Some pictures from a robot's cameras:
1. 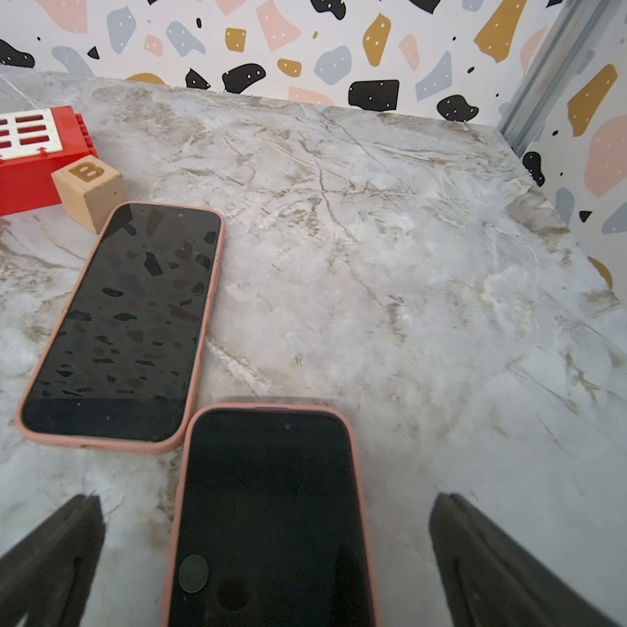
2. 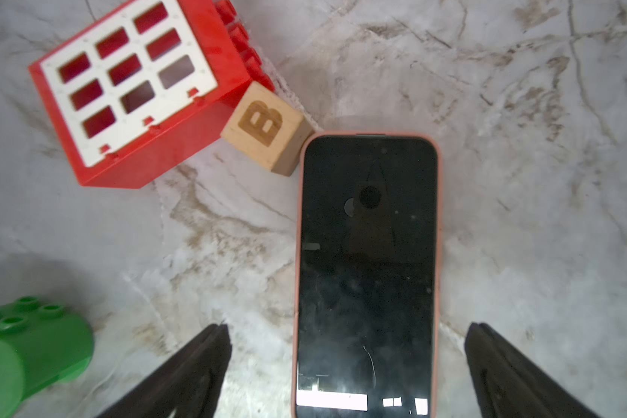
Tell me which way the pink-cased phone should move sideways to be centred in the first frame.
right

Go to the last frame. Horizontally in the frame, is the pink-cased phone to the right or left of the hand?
right

